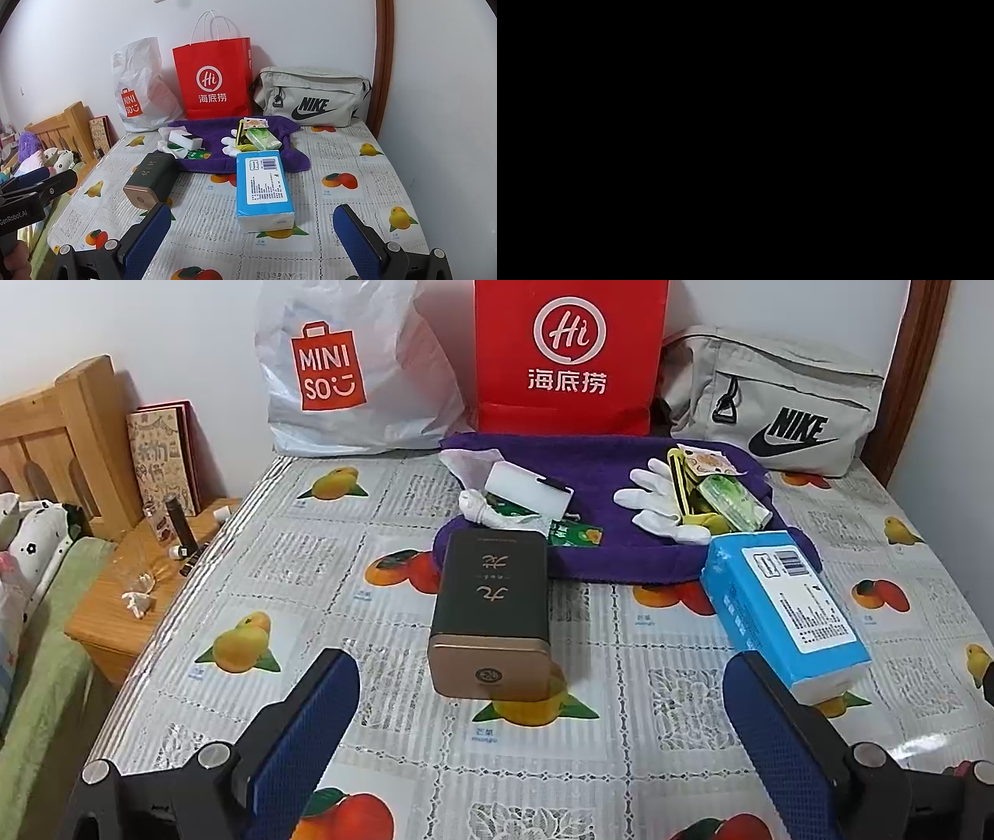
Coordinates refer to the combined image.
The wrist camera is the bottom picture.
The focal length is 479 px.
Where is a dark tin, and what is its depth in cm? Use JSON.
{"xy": [491, 614], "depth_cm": 31.7}
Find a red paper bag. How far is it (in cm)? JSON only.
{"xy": [570, 332], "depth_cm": 53.9}
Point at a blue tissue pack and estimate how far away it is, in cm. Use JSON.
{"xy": [787, 606], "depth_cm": 33.9}
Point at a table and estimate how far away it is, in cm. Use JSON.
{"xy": [549, 839], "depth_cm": 24.9}
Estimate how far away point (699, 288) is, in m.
0.616
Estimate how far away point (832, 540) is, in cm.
50.9
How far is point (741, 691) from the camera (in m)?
0.104
